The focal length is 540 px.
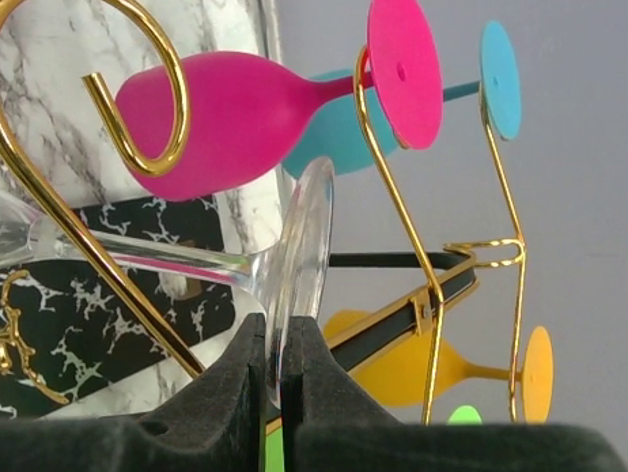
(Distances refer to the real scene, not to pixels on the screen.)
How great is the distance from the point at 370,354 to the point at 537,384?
0.704 feet

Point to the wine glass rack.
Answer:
[0, 3]

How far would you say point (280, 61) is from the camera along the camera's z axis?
647mm

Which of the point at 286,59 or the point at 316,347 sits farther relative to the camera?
the point at 286,59

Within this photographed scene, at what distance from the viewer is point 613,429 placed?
511 millimetres

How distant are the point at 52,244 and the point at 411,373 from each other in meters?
0.30

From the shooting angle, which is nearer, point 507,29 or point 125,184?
point 125,184

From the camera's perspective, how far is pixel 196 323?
0.48 m

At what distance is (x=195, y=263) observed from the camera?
0.527 feet

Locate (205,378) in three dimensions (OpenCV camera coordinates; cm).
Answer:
(-1.9, 2.6, 9.5)

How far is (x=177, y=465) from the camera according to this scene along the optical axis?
0.04 m

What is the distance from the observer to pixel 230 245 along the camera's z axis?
0.56m

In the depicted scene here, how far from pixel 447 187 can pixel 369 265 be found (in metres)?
0.20

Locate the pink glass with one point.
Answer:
[222,117]

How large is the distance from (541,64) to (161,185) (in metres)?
0.37

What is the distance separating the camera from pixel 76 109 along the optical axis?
42.1cm

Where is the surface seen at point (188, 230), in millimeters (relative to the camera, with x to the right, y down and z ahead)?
(-114, -5, 484)

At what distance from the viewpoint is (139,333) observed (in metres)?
0.43

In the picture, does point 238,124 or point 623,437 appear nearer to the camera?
point 238,124
